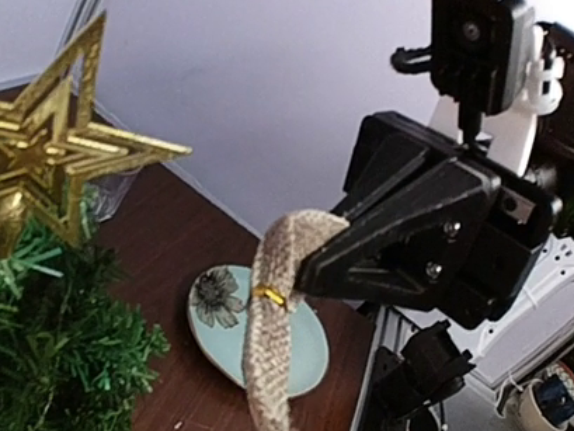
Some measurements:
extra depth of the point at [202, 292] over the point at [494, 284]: 37cm
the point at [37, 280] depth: 16cm
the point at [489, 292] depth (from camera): 19cm
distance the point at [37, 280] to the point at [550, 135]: 25cm
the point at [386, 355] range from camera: 69cm
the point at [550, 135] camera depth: 22cm
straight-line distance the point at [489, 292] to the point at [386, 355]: 53cm
